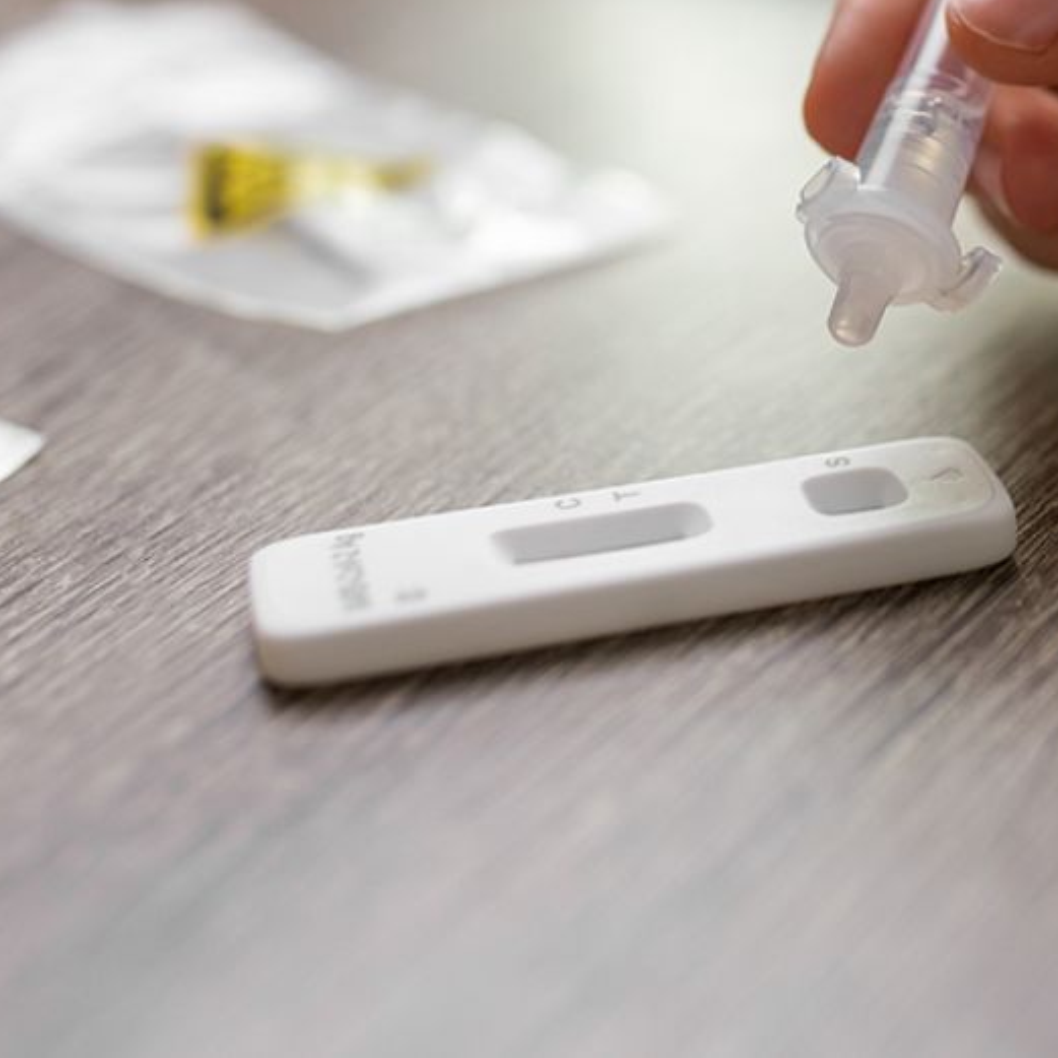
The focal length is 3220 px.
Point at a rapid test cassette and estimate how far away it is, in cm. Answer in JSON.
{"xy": [624, 557], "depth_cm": 28.7}
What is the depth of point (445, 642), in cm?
27.9
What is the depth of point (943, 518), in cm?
29.0
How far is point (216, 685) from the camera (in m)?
0.279
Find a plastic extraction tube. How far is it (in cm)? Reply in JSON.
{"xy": [912, 159], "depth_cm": 31.3}
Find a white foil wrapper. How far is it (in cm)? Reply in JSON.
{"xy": [236, 80], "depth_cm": 41.4}
